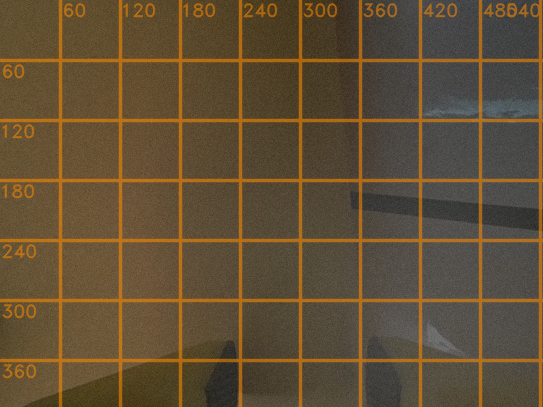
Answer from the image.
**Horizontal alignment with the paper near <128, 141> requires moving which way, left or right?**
Left, judging by the image.

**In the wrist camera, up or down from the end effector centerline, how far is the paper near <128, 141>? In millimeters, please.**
Approximately 32mm up.

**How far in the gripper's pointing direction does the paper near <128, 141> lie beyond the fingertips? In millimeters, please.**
Around 43mm to go.

